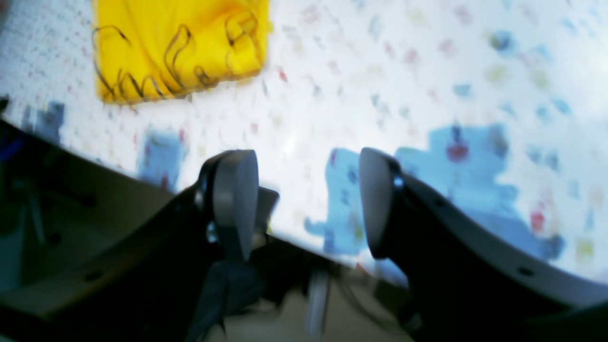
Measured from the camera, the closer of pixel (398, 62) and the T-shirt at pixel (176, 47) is pixel (398, 62).
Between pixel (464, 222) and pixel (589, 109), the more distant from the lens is pixel (589, 109).
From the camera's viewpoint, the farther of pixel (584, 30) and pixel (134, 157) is pixel (134, 157).
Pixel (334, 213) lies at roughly 8.1 inches from the camera.
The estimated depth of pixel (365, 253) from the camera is 7.8 inches.
